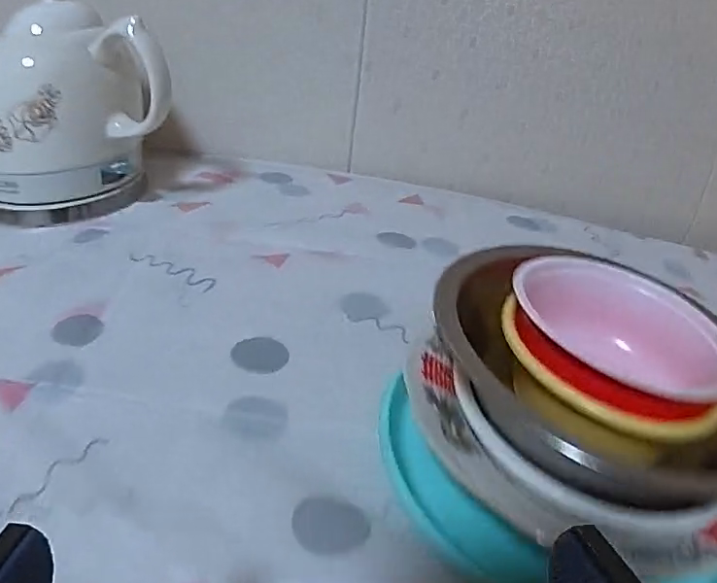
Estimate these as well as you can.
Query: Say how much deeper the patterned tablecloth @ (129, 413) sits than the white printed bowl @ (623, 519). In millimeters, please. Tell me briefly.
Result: Around 63 mm deeper.
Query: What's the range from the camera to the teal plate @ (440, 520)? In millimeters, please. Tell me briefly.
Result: Roughly 217 mm from the viewpoint.
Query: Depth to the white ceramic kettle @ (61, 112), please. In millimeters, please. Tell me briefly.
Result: Approximately 377 mm.
